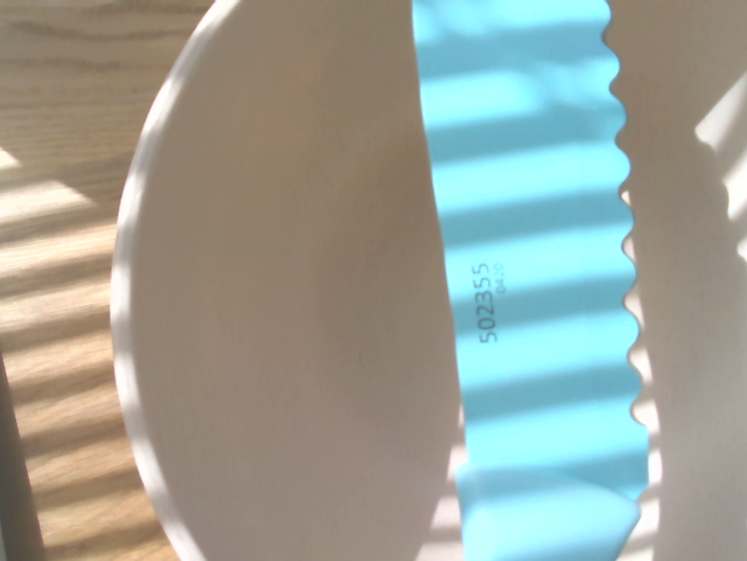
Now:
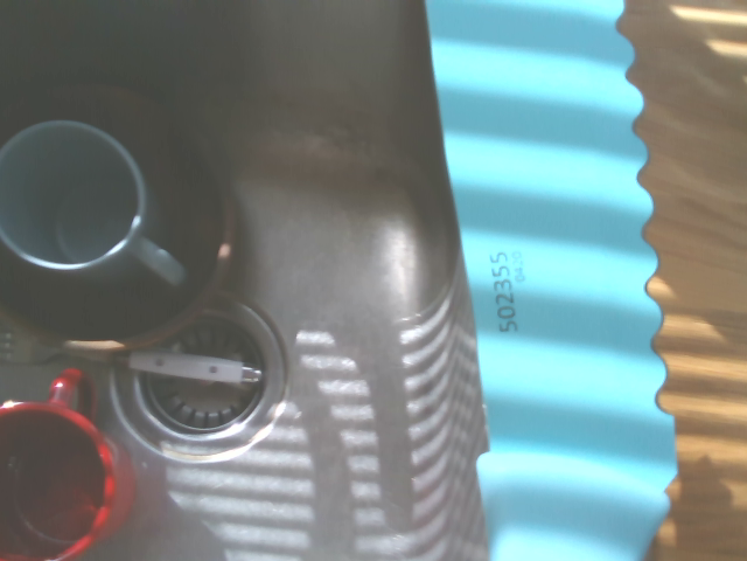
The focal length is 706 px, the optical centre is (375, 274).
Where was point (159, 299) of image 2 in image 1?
out of view
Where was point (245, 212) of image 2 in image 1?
out of view
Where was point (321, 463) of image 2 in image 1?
out of view
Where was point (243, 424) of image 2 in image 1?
out of view
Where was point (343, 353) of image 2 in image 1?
out of view
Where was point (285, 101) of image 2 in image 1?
out of view
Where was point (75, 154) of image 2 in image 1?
out of view
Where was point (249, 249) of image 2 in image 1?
out of view
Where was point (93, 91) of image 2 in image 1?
out of view
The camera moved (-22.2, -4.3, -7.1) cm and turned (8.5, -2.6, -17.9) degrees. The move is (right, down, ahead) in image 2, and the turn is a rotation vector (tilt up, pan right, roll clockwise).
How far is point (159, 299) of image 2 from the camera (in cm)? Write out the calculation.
Same point in image 1: out of view, so can't triangulate
Estimated depth ≈ 46.4 cm
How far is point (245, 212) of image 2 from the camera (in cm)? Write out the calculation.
Same point in image 1: out of view, so can't triangulate
Estimated depth ≈ 50.2 cm
